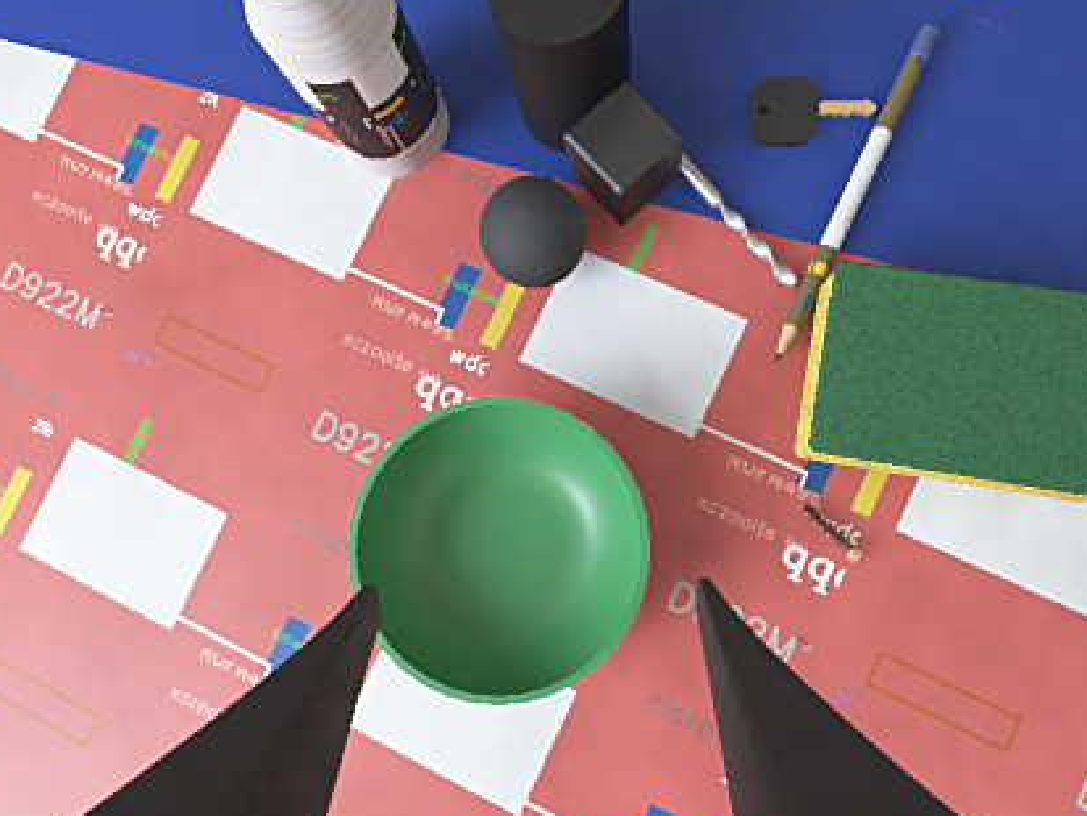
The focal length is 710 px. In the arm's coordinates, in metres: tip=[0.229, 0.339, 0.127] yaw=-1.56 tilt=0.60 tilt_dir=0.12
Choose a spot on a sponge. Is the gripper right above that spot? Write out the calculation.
Sponge: pixel (977, 382)
Where the gripper would land if it went straight down: (586, 560)
Offset right in the image ≈ 0.133 m
Offset up in the image ≈ 0.058 m
Image right, in the arm's axes = (cos(yaw), sin(yaw)) = (cos(-1.56), sin(-1.56)) = (0.011, -1.000)
Image up, in the arm's axes = (-sin(yaw), cos(yaw)) = (1.000, 0.011)
Move = offset right · image right + offset up · image up = 0.133 · (0.011, -1.000) + 0.058 · (1.000, 0.011) = (0.059, -0.132) m
New position = tip + move = (0.229, 0.339) + (0.059, -0.132) = (0.288, 0.207) m
Length of the move = √(0.059² + (-0.132)²) = 0.145 m
Lined up (within 0.02 m)? 0.145 ≥ 0.02, so no
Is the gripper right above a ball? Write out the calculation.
Ball: pixel (532, 232)
Where the gripper would land if it went straight down: (586, 560)
Offset right in the image ≈ -0.014 m
Offset up in the image ≈ 0.113 m
Image right, in the arm's axes = (cos(yaw), sin(yaw)) = (cos(-1.56), sin(-1.56)) = (0.011, -1.000)
Image up, in the arm's axes = (-sin(yaw), cos(yaw)) = (1.000, 0.011)
Move = offset right · image right + offset up · image up = -0.014 · (0.011, -1.000) + 0.113 · (1.000, 0.011) = (0.113, 0.015) m
New position = tip + move = (0.229, 0.339) + (0.113, 0.015) = (0.342, 0.354) m
Length of the move = √(0.113² + 0.015²) = 0.114 m
Lined up (within 0.02 m)? 0.114 ≥ 0.02, so no
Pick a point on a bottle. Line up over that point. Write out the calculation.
Bottle: pixel (327, 14)
Where the gripper would land if it went straight down: (586, 560)
Offset right in the image ≈ -0.066 m
Offset up in the image ≈ 0.163 m
Image right, in the arm's axes = (cos(yaw), sin(yaw)) = (cos(-1.56), sin(-1.56)) = (0.011, -1.000)
Image up, in the arm's axes = (-sin(yaw), cos(yaw)) = (1.000, 0.011)
Move = offset right · image right + offset up · image up = -0.066 · (0.011, -1.000) + 0.163 · (1.000, 0.011) = (0.162, 0.068) m
New position = tip + move = (0.229, 0.339) + (0.162, 0.068) = (0.391, 0.407) m
Length of the move = √(0.162² + 0.068²) = 0.176 m
Already lined up (within 0.02 m)? 0.176 ≥ 0.02, so no
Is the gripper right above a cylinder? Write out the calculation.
Cylinder: pixel (561, 17)
Where the gripper would land if it went straight down: (586, 560)
Offset right in the image ≈ 0.001 m
Offset up in the image ≈ 0.170 m
Image right, in the arm's axes = (cos(yaw), sin(yaw)) = (cos(-1.56), sin(-1.56)) = (0.011, -1.000)
Image up, in the arm's axes = (-sin(yaw), cos(yaw)) = (1.000, 0.011)
Move = offset right · image right + offset up · image up = 0.001 · (0.011, -1.000) + 0.170 · (1.000, 0.011) = (0.170, 0.001) m
New position = tip + move = (0.229, 0.339) + (0.170, 0.001) = (0.399, 0.340) m
Length of the move = √(0.170² + 0.001²) = 0.170 m
Lined up (within 0.02 m)? 0.170 ≥ 0.02, so no
